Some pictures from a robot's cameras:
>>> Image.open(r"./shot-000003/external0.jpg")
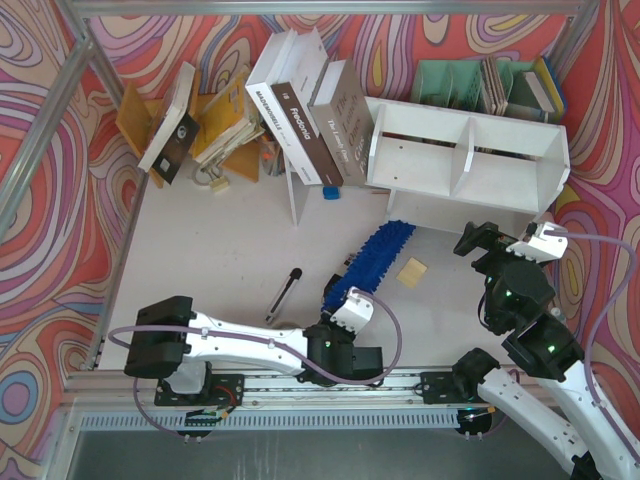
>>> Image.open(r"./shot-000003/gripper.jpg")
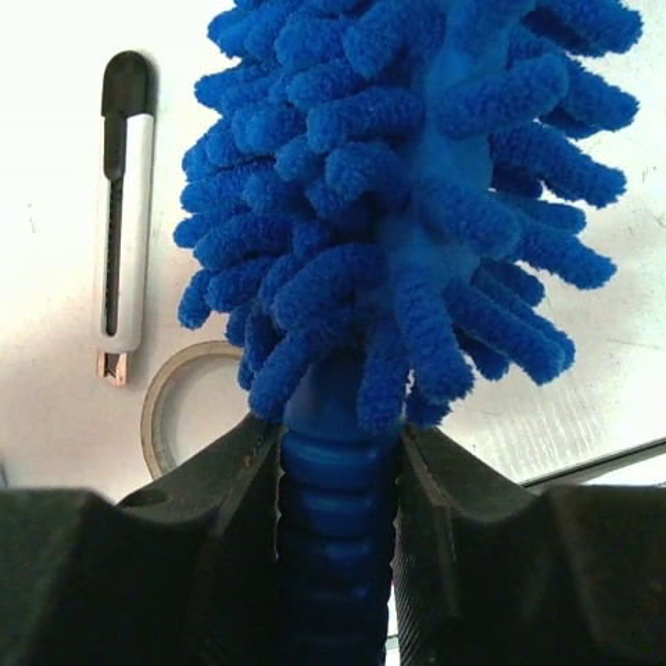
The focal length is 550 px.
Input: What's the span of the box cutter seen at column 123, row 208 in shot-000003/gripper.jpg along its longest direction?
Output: 16.4 cm.
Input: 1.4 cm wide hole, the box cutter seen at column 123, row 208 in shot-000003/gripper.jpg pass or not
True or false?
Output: False.
